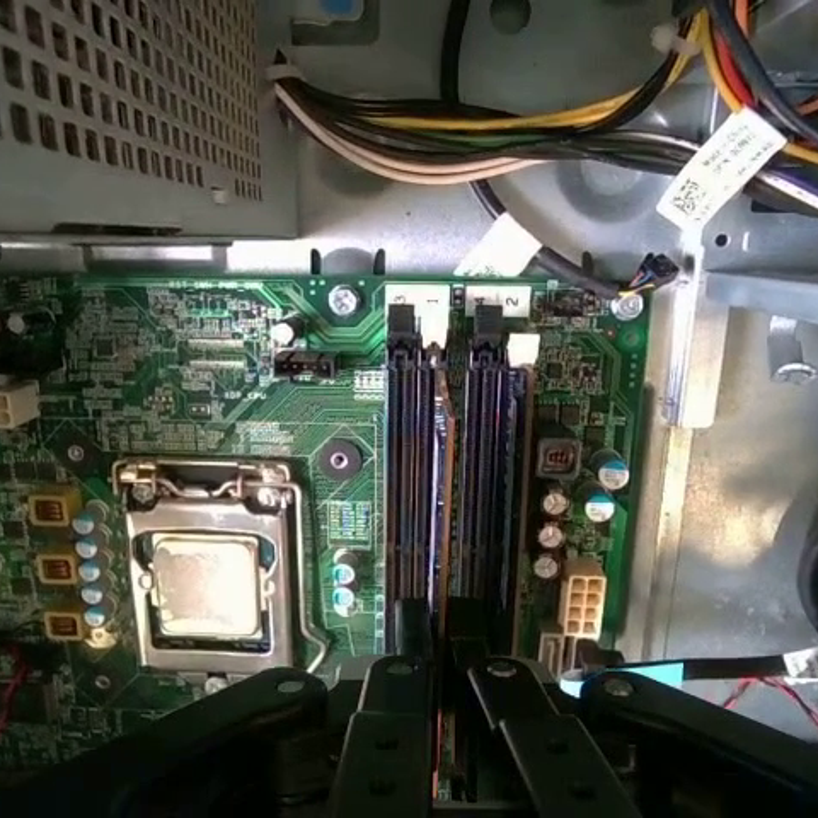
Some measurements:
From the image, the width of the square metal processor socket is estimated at 3 cm.
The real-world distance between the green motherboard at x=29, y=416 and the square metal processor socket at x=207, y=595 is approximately 7 cm.
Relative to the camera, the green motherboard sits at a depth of 18 cm.
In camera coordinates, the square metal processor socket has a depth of 19 cm.
